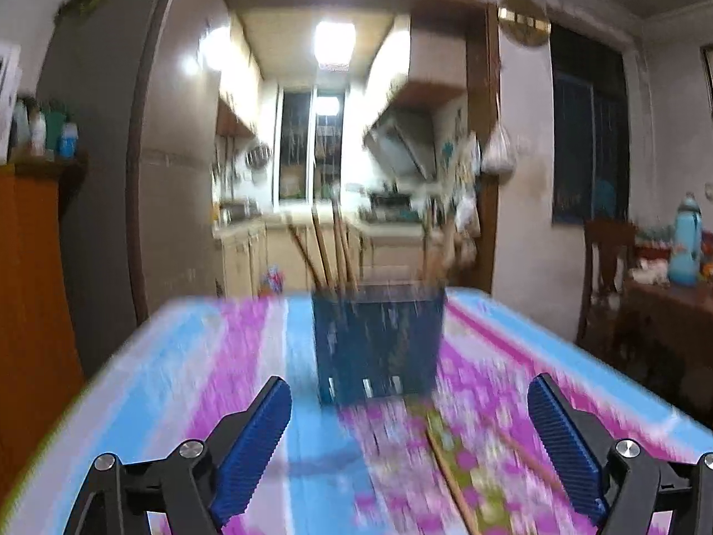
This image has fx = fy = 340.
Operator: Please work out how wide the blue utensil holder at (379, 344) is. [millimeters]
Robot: About 140 millimeters.
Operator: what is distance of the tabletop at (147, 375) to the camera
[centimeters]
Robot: About 36.9 centimeters.
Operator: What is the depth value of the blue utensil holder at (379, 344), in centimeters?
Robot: About 35.4 centimeters.
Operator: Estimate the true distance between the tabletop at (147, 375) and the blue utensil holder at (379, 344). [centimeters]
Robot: About 34.4 centimeters.
